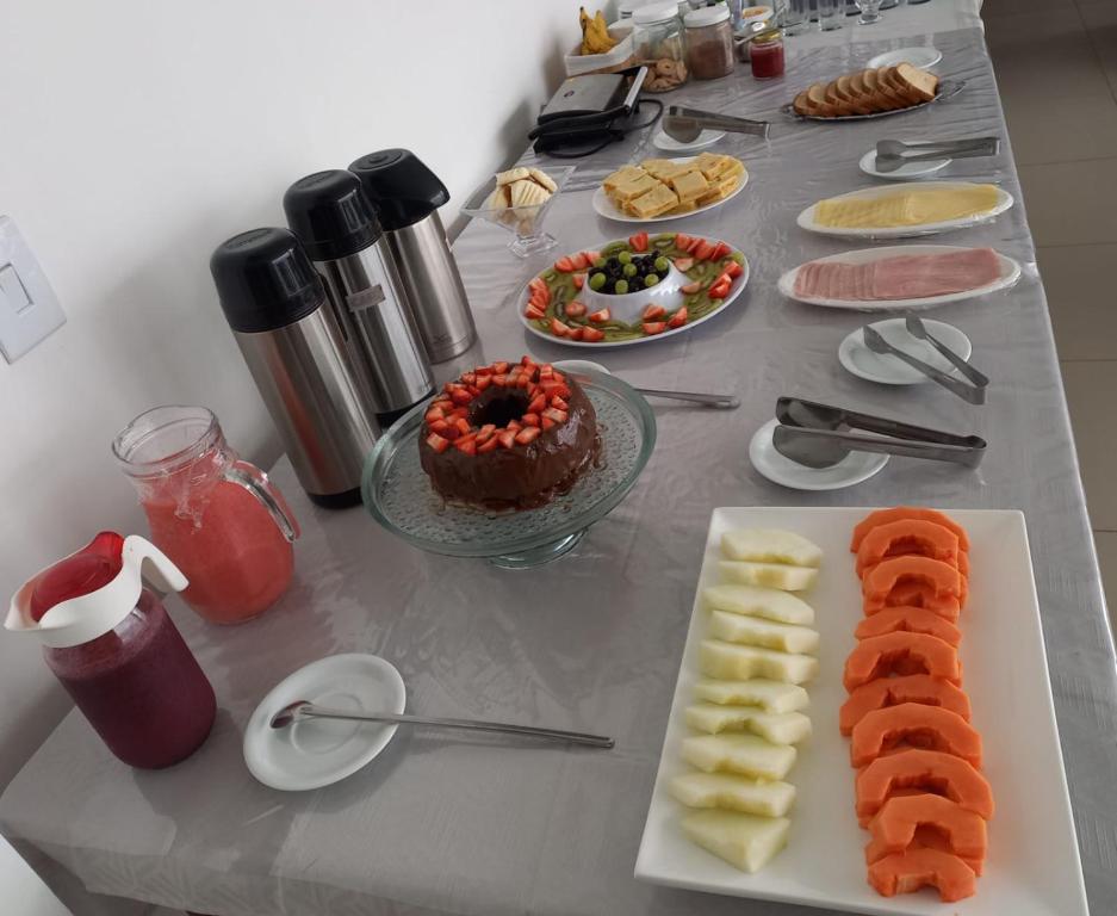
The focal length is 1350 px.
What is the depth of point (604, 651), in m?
1.420
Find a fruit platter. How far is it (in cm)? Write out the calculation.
Pixel: (633, 290)
Edge pixels: (521, 311), (748, 266)
Apparent size = √((748 − 521)² + (311 − 266)²) = 231 px
Actual size ≈ 33.6 cm
Depth = focal length × actual size / apparent size = 1350 × 33.6 / 231 = 196.4 cm
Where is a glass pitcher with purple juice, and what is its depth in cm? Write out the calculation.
Pixel: (120, 648)
Edge pixels: (70, 555), (180, 760)
Apparent size = √((180 − 70)² + (760 − 555)²) = 233 px
Actual size ≈ 23.1 cm
Depth = focal length × actual size / apparent size = 1350 × 23.1 / 233 = 133.8 cm
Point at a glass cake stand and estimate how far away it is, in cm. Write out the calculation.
Pixel: (512, 528)
Edge pixels: (376, 519), (650, 455)
Apparent size = √((650 − 376)² + (519 − 455)²) = 281 px
Actual size ≈ 32.0 cm
Depth = focal length × actual size / apparent size = 1350 × 32.0 / 281 = 153.7 cm
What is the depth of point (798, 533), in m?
1.449
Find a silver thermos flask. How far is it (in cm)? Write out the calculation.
Pixel: (298, 360)
Edge pixels: (248, 231), (353, 503)
Apparent size = √((353 − 248)² + (503 − 231)²) = 292 px
Actual size ≈ 34.3 cm
Depth = focal length × actual size / apparent size = 1350 × 34.3 / 292 = 158.6 cm
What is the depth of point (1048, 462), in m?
1.511
